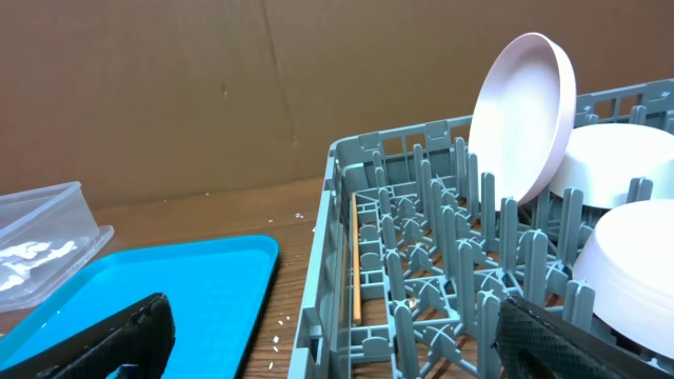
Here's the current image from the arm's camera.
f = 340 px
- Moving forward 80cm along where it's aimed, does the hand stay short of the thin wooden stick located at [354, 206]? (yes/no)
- No
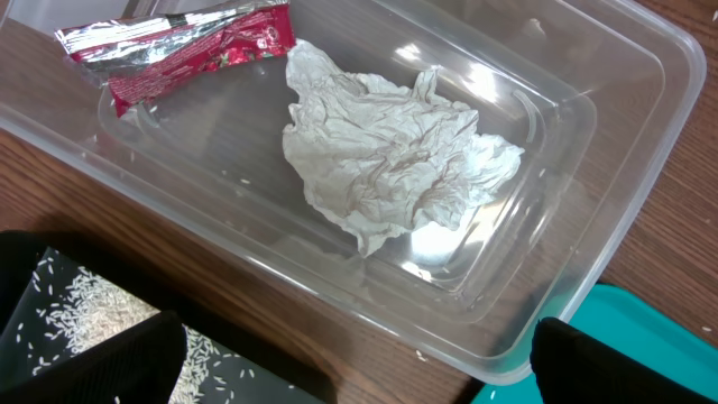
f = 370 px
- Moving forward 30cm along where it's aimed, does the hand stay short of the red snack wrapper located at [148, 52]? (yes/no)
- No
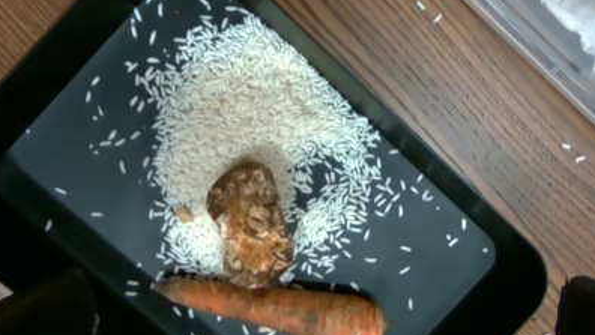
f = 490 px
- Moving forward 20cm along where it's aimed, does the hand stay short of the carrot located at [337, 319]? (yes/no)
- No
